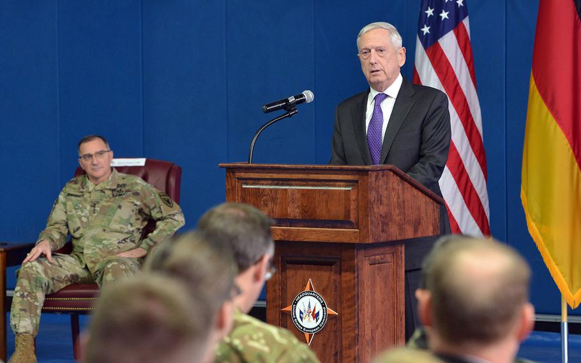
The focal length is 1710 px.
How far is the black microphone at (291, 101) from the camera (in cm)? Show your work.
Edges: (264, 112), (314, 94)
Real size across the view ≈ 21.7 cm
Apparent size = √((314 − 264)² + (112 − 94)²) = 53 px
Distance = focal length × real size ÷ apparent size = 1710 × 21.7 ÷ 53 = 700.1 cm
